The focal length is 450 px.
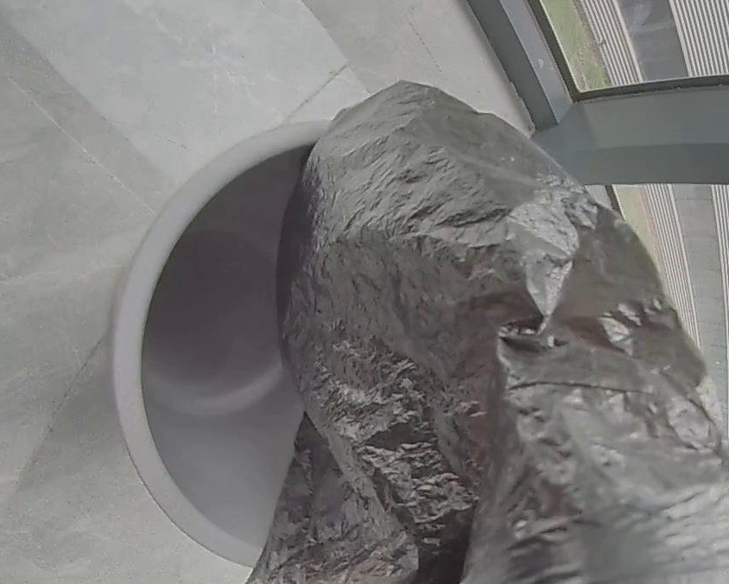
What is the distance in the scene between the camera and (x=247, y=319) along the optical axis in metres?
0.418

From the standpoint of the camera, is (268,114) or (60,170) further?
(268,114)

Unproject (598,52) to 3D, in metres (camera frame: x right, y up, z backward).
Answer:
(0.335, 0.381, -0.598)

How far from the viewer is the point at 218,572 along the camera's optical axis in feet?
1.382

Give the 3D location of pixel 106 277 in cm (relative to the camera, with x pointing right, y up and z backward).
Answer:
(-21.6, 1.8, -36.2)

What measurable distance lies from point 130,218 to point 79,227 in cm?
4.3

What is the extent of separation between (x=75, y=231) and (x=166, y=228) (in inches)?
9.39

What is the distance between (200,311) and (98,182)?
140mm

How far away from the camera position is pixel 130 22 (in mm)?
353

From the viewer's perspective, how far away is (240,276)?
414mm

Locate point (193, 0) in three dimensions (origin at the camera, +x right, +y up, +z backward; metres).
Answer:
(-0.163, 0.270, -0.382)

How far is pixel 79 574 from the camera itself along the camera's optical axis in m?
0.335

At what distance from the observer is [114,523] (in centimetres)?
36.0

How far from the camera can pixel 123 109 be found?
1.182ft

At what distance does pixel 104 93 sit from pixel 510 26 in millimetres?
516

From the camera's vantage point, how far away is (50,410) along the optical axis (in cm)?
33.4

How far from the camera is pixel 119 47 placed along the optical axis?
35.1 cm

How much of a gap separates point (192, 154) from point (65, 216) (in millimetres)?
120

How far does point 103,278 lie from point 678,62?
74.0cm
